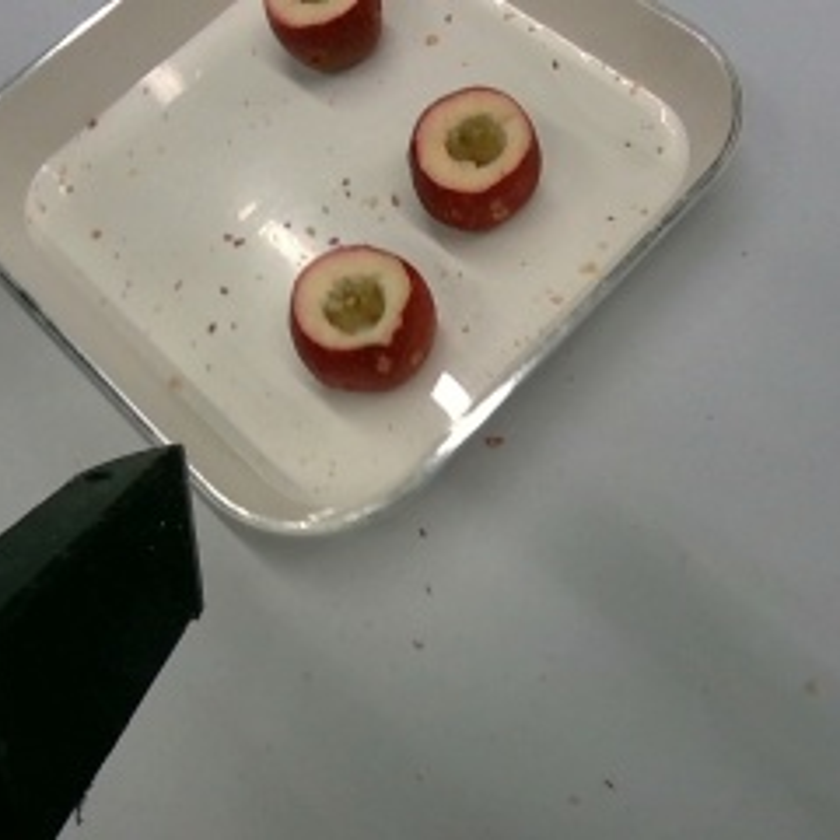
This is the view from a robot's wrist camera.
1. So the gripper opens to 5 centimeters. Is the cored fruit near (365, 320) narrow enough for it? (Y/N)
Y
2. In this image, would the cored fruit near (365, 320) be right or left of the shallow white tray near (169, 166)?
right
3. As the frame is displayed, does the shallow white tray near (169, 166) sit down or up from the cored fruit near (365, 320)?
up
